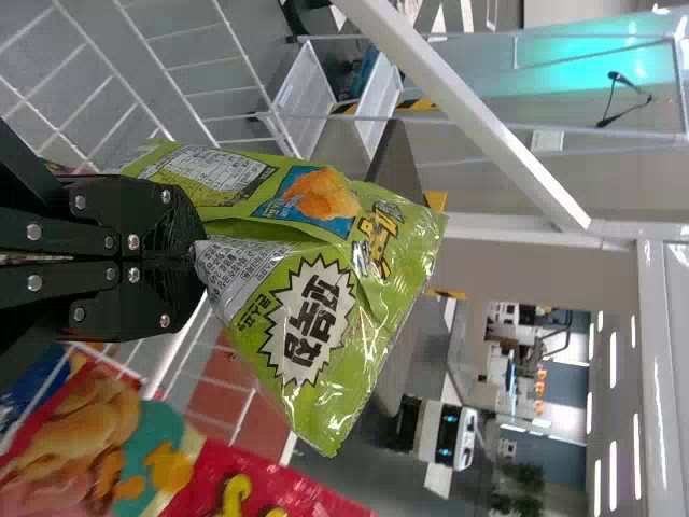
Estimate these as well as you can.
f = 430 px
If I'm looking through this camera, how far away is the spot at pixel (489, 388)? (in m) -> 6.22 metres or so.
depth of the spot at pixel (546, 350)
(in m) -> That's 6.77 metres.
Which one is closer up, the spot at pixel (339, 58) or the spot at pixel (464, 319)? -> The spot at pixel (339, 58), it seems.
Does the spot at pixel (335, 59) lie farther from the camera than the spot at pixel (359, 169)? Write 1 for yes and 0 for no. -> 1
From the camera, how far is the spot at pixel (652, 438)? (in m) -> I'd estimate 0.22 metres.
